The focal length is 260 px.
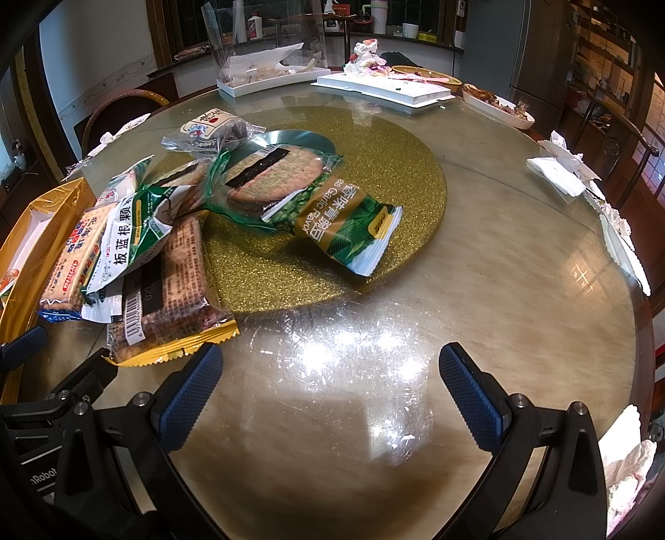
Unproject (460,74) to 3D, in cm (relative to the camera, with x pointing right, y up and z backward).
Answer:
(69.2, 106.9, -90.3)

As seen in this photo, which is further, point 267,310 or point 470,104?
point 470,104

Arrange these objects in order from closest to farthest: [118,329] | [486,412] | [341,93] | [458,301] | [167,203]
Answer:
[486,412] → [118,329] → [167,203] → [458,301] → [341,93]

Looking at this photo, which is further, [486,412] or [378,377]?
[378,377]

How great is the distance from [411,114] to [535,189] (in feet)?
0.737

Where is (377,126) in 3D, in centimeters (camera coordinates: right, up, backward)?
(5.8, 18.4, -27.5)

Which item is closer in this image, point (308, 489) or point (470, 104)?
point (308, 489)

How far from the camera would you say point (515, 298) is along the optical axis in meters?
0.158

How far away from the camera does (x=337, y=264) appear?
158 millimetres

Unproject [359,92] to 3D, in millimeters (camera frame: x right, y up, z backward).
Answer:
(53, 331, -374)

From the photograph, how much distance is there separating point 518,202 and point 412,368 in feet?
0.775

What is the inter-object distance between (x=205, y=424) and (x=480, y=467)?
160 millimetres

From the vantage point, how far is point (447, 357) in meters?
0.099

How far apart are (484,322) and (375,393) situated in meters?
0.088

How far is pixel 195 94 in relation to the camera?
21.42 inches

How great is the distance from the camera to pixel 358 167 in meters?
0.221

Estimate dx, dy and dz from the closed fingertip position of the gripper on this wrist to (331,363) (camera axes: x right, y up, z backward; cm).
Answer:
(0.0, -1.2, -0.9)

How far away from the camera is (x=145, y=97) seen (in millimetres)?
851

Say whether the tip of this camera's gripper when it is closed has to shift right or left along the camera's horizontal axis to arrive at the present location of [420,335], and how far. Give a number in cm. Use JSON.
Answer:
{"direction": "right", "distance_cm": 5.4}

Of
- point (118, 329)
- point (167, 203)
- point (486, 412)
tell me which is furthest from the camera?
point (167, 203)

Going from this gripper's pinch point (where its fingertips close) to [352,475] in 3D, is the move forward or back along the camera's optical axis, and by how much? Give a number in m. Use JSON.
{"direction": "back", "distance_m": 0.027}

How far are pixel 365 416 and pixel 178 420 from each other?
94mm

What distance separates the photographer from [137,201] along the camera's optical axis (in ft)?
0.396

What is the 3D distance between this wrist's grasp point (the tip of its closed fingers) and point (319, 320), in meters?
0.027

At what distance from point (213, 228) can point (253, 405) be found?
12.8cm

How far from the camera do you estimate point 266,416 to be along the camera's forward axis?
12.1 centimetres

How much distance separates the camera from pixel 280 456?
0.355ft
